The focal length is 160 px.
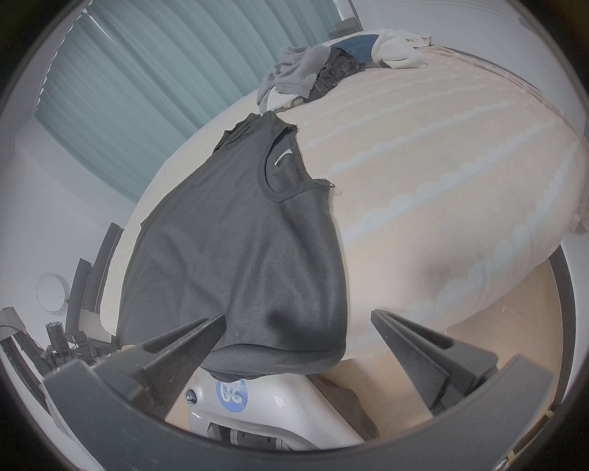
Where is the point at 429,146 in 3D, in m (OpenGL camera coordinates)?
(0.145, 0.095, -0.122)

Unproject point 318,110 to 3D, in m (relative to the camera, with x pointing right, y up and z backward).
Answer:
(0.047, 0.240, -0.256)

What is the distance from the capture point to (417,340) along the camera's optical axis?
0.163 ft

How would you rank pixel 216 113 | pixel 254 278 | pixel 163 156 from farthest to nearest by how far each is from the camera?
1. pixel 163 156
2. pixel 216 113
3. pixel 254 278

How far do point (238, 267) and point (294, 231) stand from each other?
6.9 centimetres

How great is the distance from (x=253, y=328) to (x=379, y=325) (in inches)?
3.76

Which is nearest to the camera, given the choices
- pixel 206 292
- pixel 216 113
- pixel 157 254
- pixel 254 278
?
pixel 254 278

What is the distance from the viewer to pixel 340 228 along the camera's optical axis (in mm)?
130

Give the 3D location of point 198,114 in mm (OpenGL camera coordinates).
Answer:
(-925, 1173, -1164)

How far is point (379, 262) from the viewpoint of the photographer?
104 mm

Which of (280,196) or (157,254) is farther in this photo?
(157,254)

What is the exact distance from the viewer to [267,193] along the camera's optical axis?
0.622ft

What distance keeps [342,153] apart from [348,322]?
175 millimetres

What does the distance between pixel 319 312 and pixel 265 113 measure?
1.269 ft

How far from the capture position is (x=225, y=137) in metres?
0.349

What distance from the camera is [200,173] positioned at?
1.124ft

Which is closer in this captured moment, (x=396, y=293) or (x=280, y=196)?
(x=396, y=293)

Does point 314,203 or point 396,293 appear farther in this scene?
point 314,203

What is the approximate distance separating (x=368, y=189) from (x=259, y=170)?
0.160 metres

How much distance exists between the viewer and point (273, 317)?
0.114m

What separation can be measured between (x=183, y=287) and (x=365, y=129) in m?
0.326

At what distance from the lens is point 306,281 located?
4.56 inches

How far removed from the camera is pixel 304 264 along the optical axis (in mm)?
123
